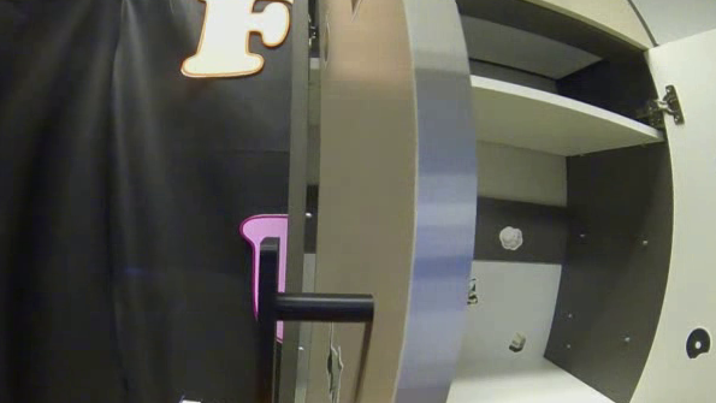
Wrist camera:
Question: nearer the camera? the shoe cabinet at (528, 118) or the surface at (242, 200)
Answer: the shoe cabinet at (528, 118)

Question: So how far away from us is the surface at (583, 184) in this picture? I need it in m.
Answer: approximately 0.603 meters

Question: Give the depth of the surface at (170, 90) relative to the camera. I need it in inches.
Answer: approximately 26.5 inches

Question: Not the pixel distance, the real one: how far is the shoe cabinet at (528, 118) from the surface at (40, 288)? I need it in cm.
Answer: approximately 75.4 centimeters

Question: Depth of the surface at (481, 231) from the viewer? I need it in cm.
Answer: approximately 63.0 centimeters

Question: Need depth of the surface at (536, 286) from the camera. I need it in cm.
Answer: approximately 64.2 centimeters

